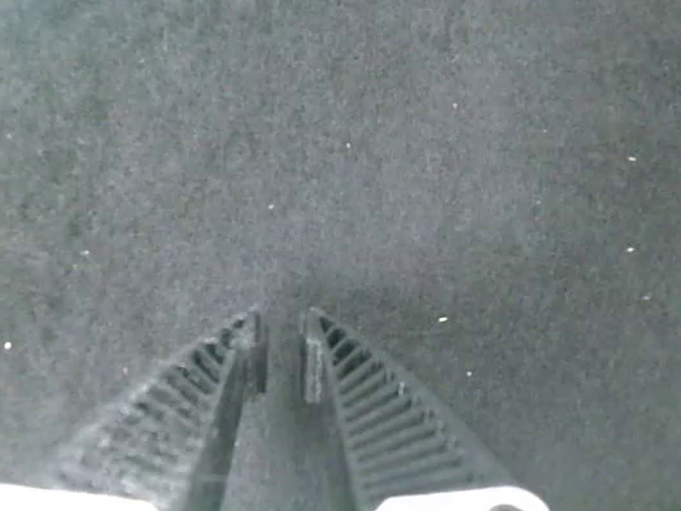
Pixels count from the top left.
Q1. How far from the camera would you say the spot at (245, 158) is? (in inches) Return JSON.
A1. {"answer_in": 5.7}

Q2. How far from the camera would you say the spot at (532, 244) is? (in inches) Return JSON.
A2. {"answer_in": 5.8}

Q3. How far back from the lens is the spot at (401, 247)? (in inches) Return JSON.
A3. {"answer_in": 5.7}

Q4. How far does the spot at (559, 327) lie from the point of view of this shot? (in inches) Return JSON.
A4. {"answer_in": 5.7}

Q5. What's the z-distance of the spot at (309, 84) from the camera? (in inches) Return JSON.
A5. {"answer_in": 5.7}

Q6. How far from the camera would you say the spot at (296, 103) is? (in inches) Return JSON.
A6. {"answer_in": 5.7}

